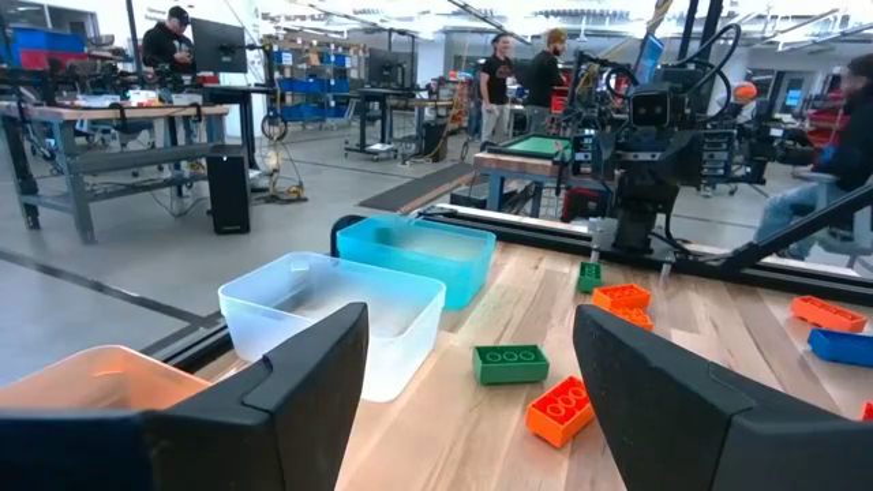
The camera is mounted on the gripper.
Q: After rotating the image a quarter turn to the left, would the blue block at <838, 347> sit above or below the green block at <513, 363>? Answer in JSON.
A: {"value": "above"}
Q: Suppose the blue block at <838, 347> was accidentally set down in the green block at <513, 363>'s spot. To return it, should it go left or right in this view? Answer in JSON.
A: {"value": "right"}
